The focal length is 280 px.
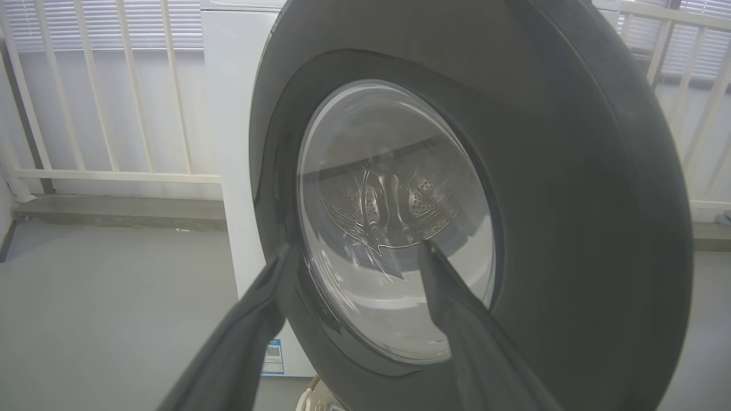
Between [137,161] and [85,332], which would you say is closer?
[85,332]

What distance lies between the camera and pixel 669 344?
110 mm

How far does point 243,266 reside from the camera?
491 mm

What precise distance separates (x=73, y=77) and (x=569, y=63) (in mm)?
1595

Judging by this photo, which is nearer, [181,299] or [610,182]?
[610,182]

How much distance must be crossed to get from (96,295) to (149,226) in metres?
0.448

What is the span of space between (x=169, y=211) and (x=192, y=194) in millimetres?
127

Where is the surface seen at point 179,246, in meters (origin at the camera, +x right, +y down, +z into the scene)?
(-0.719, 0.189, 1.106)

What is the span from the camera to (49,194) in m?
1.335

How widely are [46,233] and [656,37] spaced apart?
8.347ft

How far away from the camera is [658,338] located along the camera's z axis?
11.3 centimetres

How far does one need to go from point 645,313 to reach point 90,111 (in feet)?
5.354

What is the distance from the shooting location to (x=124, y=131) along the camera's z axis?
115.1 centimetres

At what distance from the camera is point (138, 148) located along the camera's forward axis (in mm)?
1180

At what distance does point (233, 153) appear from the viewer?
42.5cm

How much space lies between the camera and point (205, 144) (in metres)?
1.181

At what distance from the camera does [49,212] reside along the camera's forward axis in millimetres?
1214

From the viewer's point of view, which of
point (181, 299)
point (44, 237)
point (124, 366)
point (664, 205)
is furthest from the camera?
point (44, 237)

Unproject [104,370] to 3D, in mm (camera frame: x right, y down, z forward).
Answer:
(-583, 388, 610)

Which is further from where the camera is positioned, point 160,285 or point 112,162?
point 112,162

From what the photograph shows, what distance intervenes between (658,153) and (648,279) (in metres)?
0.052

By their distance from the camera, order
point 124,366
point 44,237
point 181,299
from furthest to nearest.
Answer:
point 44,237 → point 181,299 → point 124,366

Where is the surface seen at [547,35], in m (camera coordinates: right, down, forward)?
(0.081, -0.071, 0.121)
